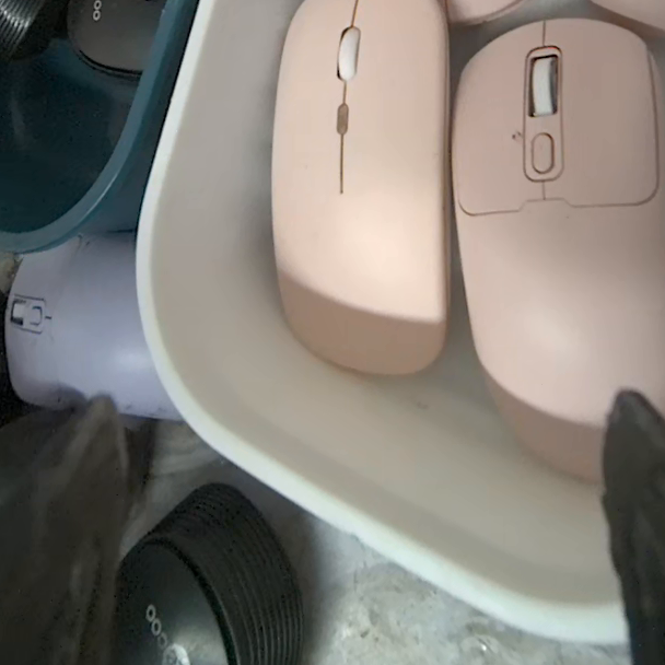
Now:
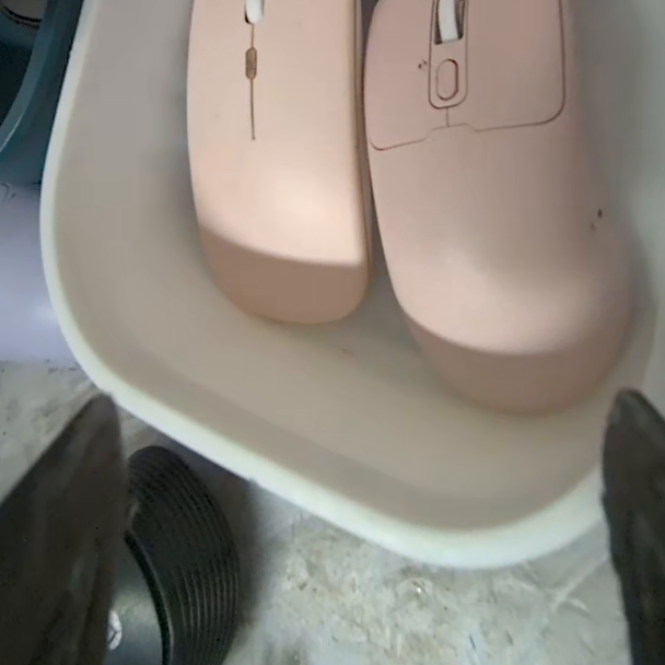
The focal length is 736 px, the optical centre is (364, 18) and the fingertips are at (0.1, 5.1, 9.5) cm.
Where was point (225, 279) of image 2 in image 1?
[300, 324]
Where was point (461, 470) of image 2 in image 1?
[533, 533]
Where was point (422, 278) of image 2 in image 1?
[506, 343]
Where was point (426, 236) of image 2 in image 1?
[511, 302]
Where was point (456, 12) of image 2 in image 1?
[550, 86]
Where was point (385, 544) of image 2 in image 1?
[454, 596]
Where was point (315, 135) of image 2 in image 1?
[402, 193]
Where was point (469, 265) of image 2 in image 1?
[554, 334]
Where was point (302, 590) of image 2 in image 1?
[363, 638]
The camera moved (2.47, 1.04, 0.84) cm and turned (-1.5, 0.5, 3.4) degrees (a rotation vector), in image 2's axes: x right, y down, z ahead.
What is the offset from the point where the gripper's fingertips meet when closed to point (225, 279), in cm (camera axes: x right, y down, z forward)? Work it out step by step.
Match in image 1: (300, 324)
Lens distortion: small
Corrected for the turn = (300, 324) rotated by (1.5, -0.5, -3.4) degrees = (312, 305)
Disparity in x = 312 - 225 = 87 px
Pixels from centre = 312 - 364 = -52 px
Depth = (focal length · move right - pixels from centre · move ahead) / disparity = (736 · 2.47 - (-52) · 0.84) / 87 = (1817.92 - (-43.68)) / 87 = 1861.6 / 87 = 21.4 cm
Right of the camera ≈ -4.0 cm
Down from the camera ≈ 7.1 cm
Offset = (right, down, depth) - fingertips = (-4.0, 7.1, 21.4) - (0.1, 5.1, 9.5) = (-4.1, 2.0, 11.9) cm
If I closed now, would that point be between the fingertips? no
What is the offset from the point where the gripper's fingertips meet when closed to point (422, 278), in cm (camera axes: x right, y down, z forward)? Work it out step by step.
Match in image 1: (506, 343)
Lens distortion: small
Corrected for the turn = (506, 343) rotated by (1.5, -0.5, -3.4) degrees = (516, 311)
Disparity in x = 516 - 422 = 94 px
Pixels from centre = 516 - 364 = 152 px
Depth = (focal length · move right - pixels from centre · move ahead) / disparity = (736 · 2.47 - 152 · 0.84) / 94 = (1817.92 - 127.68) / 94 = 1690.24 / 94 = 18.0 cm
Right of the camera ≈ 1.4 cm
Down from the camera ≈ 5.9 cm
Offset = (right, down, depth) - fingertips = (1.4, 5.9, 18.0) - (0.1, 5.1, 9.5) = (1.3, 0.8, 8.5) cm
If I closed now, would that point be between the fingertips? no
